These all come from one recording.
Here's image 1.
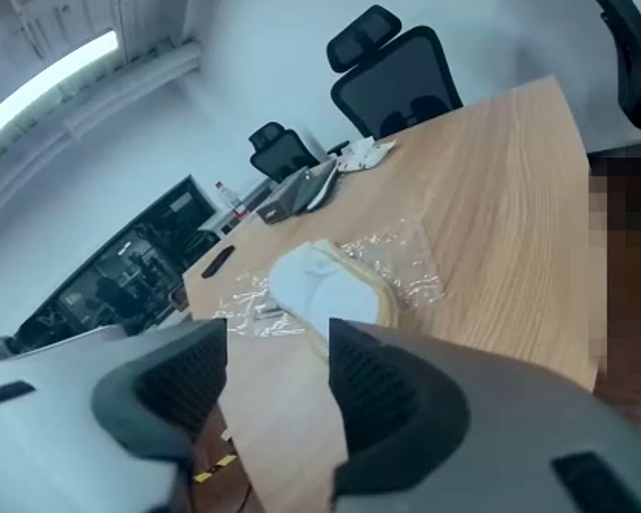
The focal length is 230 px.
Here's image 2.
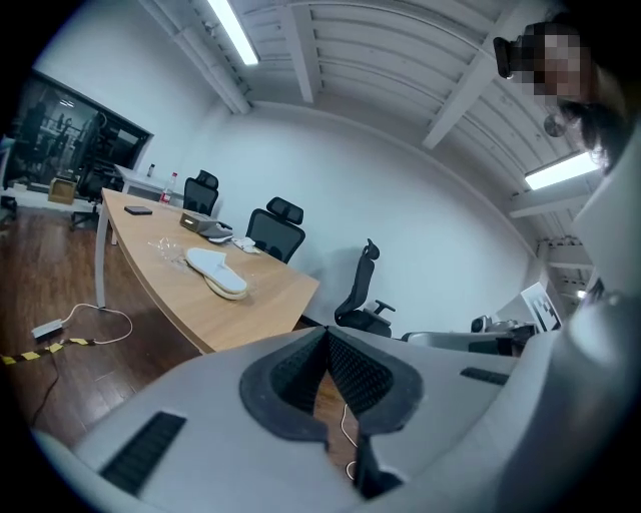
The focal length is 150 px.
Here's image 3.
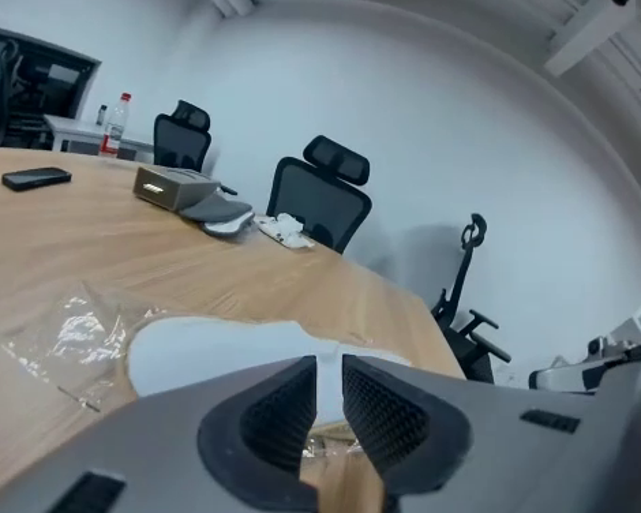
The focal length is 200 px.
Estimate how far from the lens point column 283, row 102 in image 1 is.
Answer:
1852 mm.
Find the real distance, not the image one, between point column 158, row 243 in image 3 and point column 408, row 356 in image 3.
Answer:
435 mm.
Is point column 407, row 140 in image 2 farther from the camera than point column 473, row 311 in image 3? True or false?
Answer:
True.
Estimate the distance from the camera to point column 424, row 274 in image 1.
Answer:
259 mm.
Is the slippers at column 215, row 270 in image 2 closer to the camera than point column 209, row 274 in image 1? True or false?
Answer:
True.
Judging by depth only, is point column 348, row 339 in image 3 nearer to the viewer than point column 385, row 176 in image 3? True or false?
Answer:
True.
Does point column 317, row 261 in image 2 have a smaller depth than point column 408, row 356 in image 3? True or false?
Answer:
False.
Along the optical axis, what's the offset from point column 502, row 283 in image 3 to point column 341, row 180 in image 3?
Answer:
-225 mm.
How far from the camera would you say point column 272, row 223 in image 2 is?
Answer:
1348 mm.
